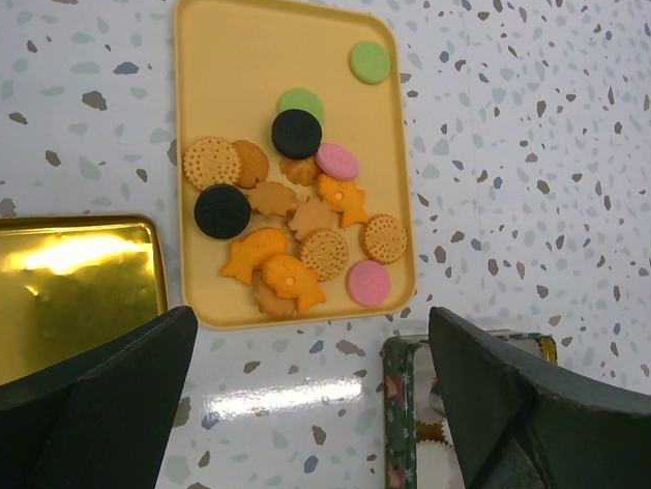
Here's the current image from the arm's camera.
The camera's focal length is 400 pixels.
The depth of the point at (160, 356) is 12 cm.
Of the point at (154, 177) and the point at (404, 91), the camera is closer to the point at (154, 177).
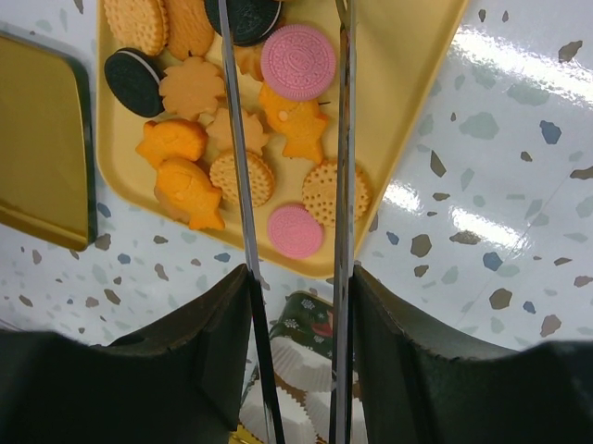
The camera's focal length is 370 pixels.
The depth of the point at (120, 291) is 37 cm.
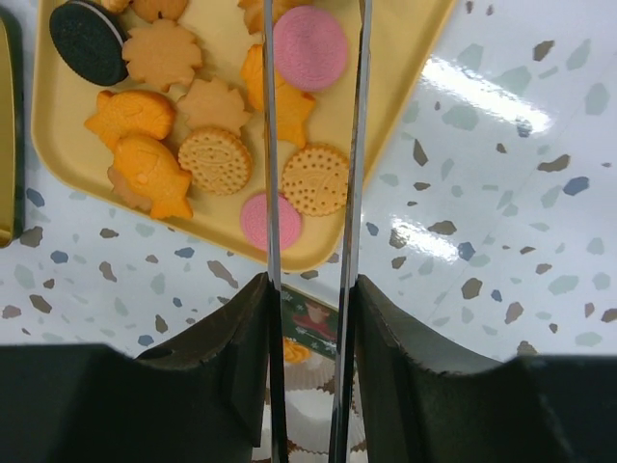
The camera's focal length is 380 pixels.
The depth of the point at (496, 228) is 27 cm.
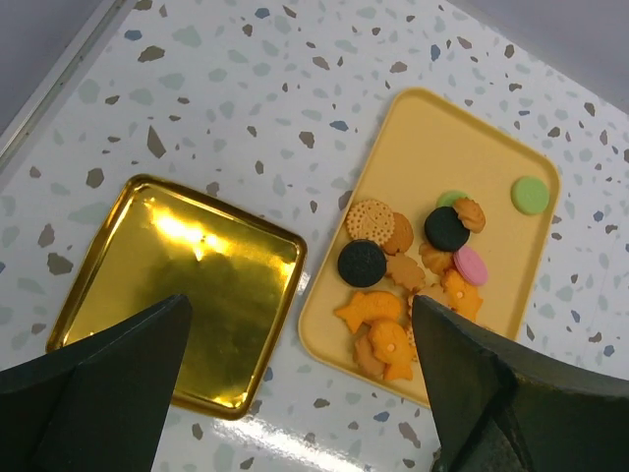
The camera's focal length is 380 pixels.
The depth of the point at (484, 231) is 42 cm.
